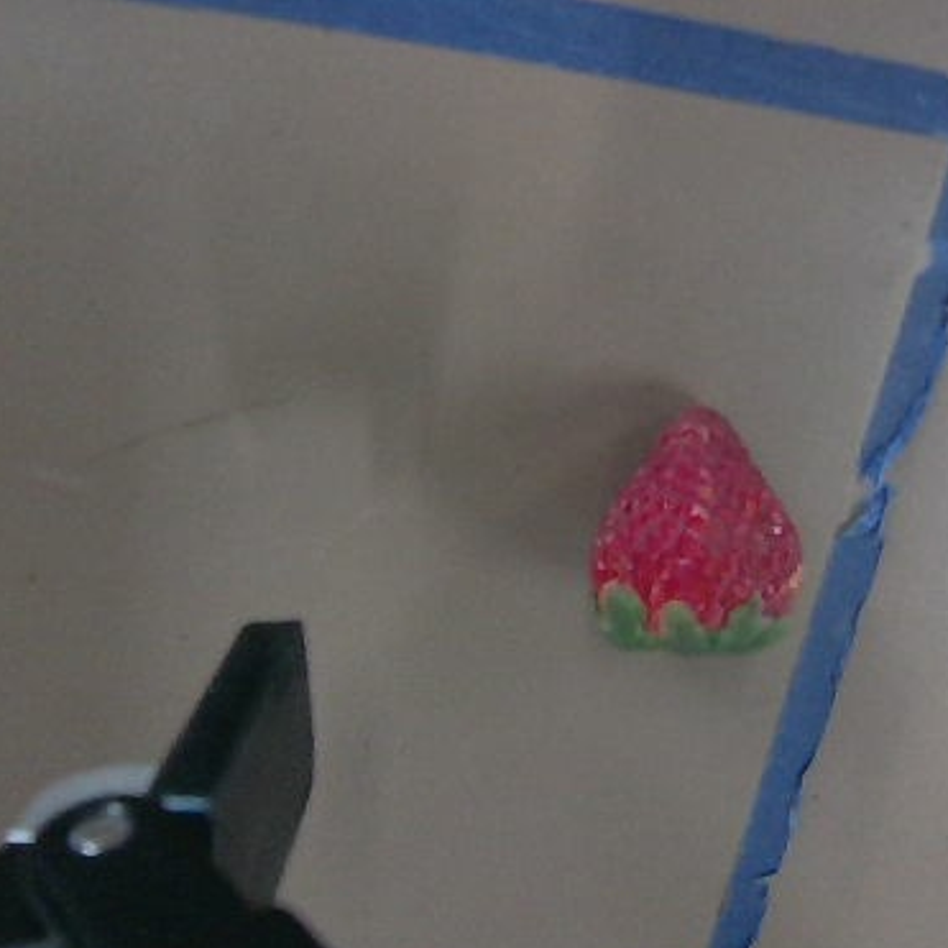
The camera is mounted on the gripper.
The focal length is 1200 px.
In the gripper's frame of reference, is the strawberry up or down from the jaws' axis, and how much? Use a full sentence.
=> In the wrist view, the vertical jog that puts the tool tip in line with the strawberry is 0.9 centimetres up.
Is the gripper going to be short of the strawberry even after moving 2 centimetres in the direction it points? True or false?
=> false
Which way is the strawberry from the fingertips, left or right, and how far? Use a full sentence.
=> Seen from the wrist camera, the strawberry is offset from the fingertips by 0.5 centimetres to the right.
